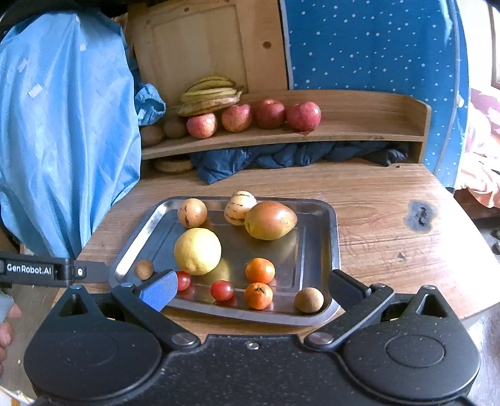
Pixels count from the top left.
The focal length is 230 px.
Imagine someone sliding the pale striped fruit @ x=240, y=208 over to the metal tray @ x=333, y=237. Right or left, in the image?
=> Right
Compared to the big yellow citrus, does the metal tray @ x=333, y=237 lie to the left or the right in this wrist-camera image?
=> Right
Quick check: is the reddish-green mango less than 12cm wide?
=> Yes
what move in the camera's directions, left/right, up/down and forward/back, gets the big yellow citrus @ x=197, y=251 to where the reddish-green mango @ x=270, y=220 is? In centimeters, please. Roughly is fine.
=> Right by 8cm / up by 3cm / forward by 4cm
